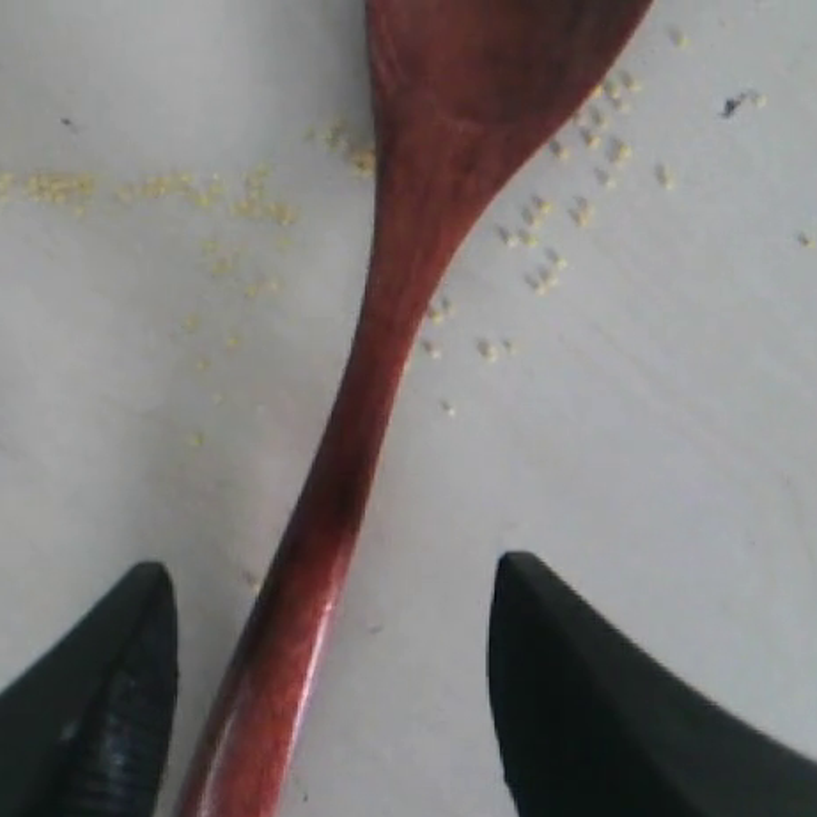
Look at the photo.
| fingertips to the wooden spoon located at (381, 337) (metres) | 0.044 |
